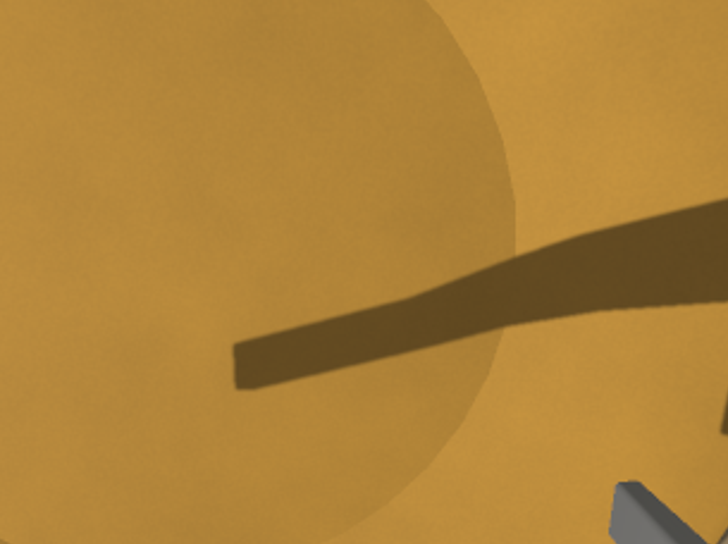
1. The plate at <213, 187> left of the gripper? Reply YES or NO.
YES
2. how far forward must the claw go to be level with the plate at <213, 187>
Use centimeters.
Around 3.4 cm forward.
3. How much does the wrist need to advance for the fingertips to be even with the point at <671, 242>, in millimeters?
It's 25 mm.
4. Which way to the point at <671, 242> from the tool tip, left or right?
It's right for the point at <671, 242>.
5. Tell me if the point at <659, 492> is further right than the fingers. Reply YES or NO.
YES
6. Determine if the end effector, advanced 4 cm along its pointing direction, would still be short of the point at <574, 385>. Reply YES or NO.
NO
